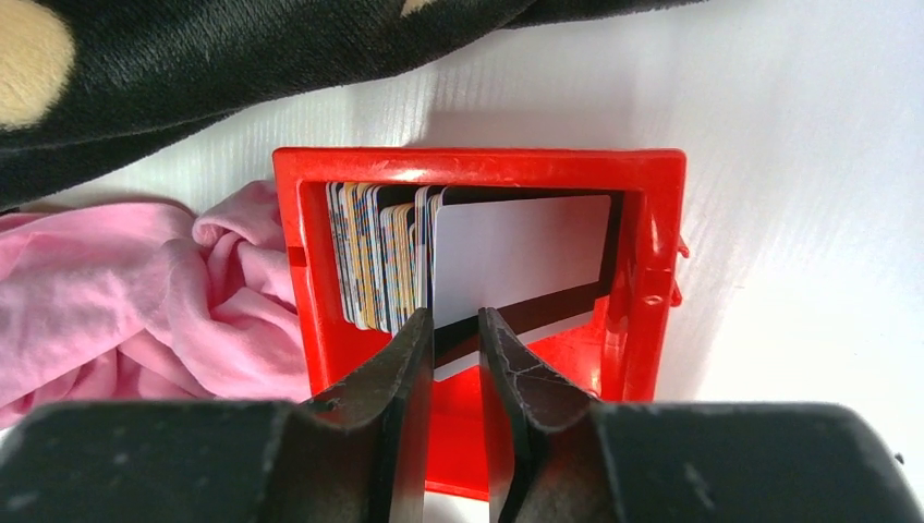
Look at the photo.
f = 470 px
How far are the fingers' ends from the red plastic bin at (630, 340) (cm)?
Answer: 5.5 centimeters
